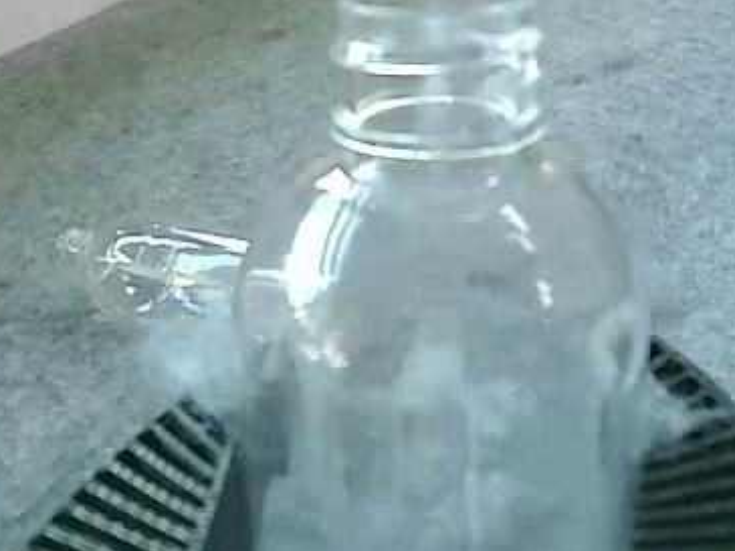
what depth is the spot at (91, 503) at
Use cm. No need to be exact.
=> 10 centimetres.
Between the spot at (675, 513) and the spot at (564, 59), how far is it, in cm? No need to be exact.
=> 41 centimetres.
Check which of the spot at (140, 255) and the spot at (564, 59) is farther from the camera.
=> The spot at (564, 59).
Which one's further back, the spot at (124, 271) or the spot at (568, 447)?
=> The spot at (124, 271).
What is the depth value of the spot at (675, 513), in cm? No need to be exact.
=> 10 centimetres.
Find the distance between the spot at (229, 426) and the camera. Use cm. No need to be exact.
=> 11 centimetres.
